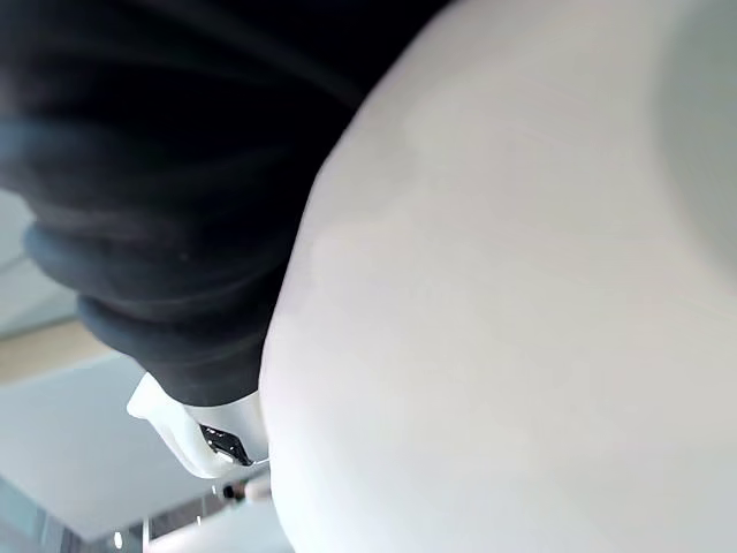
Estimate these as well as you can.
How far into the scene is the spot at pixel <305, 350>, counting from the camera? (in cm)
6.4 cm
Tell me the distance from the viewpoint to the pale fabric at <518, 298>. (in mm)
47 mm
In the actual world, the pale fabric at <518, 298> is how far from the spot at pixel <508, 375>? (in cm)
1.0 cm
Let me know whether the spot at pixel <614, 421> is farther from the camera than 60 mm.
No
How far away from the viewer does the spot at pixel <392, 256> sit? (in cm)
5.3 cm
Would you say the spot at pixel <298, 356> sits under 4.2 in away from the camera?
Yes
